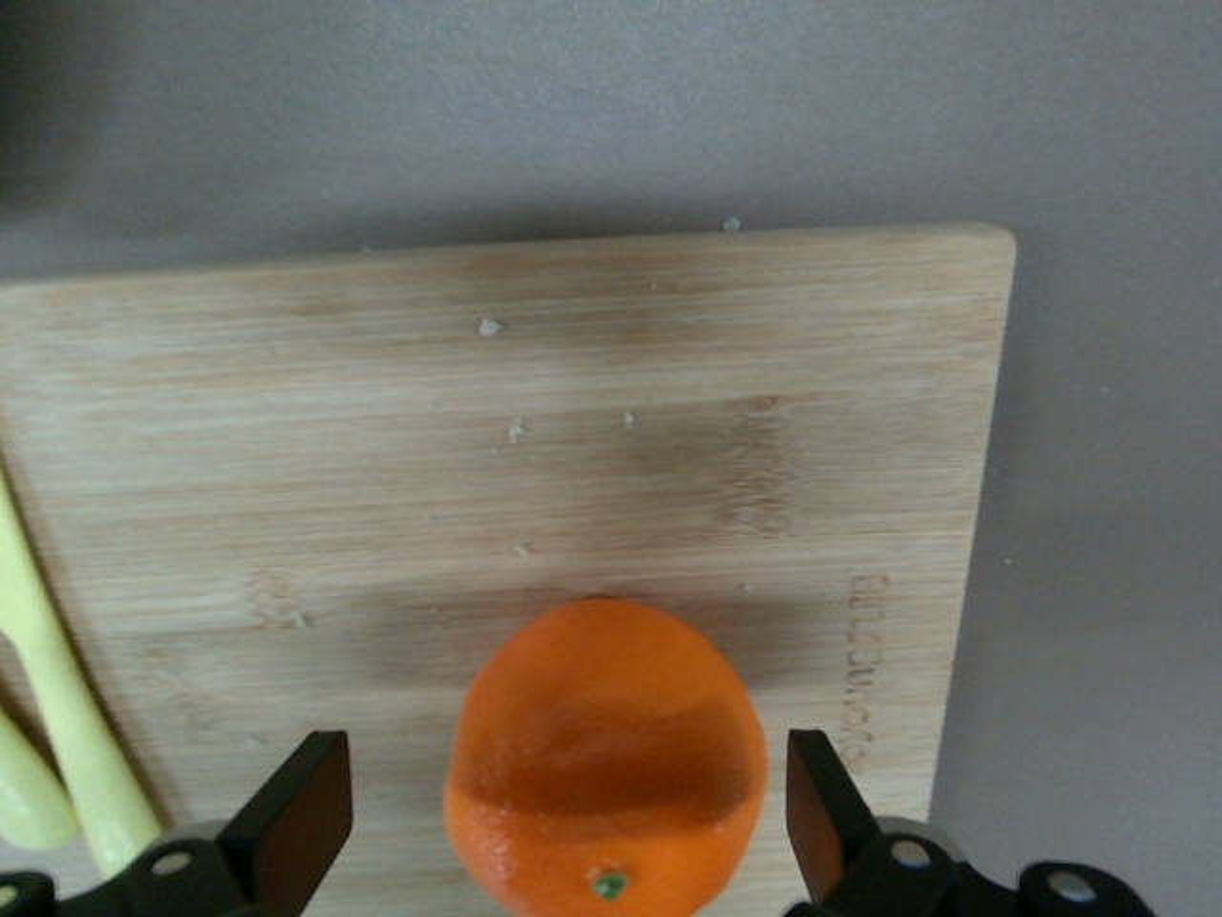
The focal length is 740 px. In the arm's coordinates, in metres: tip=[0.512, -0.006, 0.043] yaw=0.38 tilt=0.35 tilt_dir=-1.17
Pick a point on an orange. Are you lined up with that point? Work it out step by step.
Orange: at (608, 768)
Where the gripper would land: (570, 746)
Gap right in the picture ≈ 0.009 m
Gap up in the picture ≈ 0.009 m (measured in the arm's xy plane; from this camera angle, the point appears below the landing spot)
Picture right, in the arm's axes = (cos(yaw), sin(yaw)) = (cos(0.38), sin(0.38)) = (0.929, 0.371)
Picture up, in the arm's axes = (-sin(yaw), cos(yaw)) = (-0.371, 0.929)
Move = gap right × picture right + gap up × picture up = 0.009 × (0.929, 0.371) + 0.009 × (-0.371, 0.929) = (0.005, 0.012) m
New position = tip + move = (0.512, -0.006) + (0.005, 0.012) = (0.517, 0.006) m
Length of the move = √(0.005² + 0.012²) = 0.013 m
Lined up (within 0.02 m)? 0.013 < 0.02, so yes
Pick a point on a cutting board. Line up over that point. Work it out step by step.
Cutting board: at (308, 478)
Where the gripper would land: (570, 746)
Gap right in the picture ≈ -0.062 m
Gap up in the picture ≈ 0.050 m
Picture right, in the arm's axes = (cos(yaw), sin(yaw)) = (cos(0.38), sin(0.38)) = (0.929, 0.371)
Picture up, in the arm's axes = (-sin(yaw), cos(yaw)) = (-0.371, 0.929)
Move = gap right × picture right + gap up × picture up = -0.062 × (0.929, 0.371) + 0.050 × (-0.371, 0.929) = (-0.076, 0.023) m
New position = tip + move = (0.512, -0.006) + (-0.076, 0.023) = (0.436, 0.017) m
Length of the move = √((-0.076)² + 0.023²) = 0.079 m
Lined up to begin with (within 0.02 m)? 0.079 ≥ 0.02, so no
